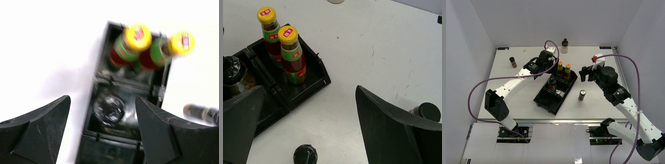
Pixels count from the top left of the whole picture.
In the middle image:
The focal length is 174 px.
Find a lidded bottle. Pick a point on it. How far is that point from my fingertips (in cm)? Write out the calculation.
Where the fingertips would meet: pixel (309, 89), depth ≈ 14.9 cm
Lidded bottle: pixel (305, 157), depth ≈ 28.8 cm
Forward = object depth − fingertip depth = 28.8 − 14.9 = 13.9 cm
Right of the fingertips ≈ -1.3 cm
Down from the fingertips ≈ 12.8 cm
Straight-line distance = √(forward² + right² + down²) = √(13.9² + (-1.3)² + 12.8²) = 18.9 cm
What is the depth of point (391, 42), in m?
0.515
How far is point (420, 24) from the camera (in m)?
0.544
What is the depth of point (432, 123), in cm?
7.4
